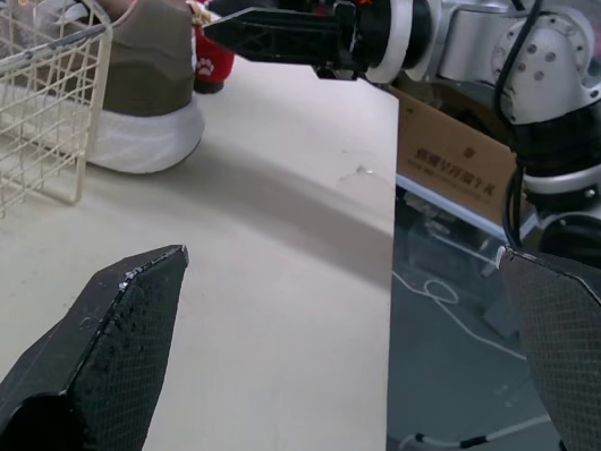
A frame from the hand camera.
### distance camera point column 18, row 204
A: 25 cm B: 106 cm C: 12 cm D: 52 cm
A

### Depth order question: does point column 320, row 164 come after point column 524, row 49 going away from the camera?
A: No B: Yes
B

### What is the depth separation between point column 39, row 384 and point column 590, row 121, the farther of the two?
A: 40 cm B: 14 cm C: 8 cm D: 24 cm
D

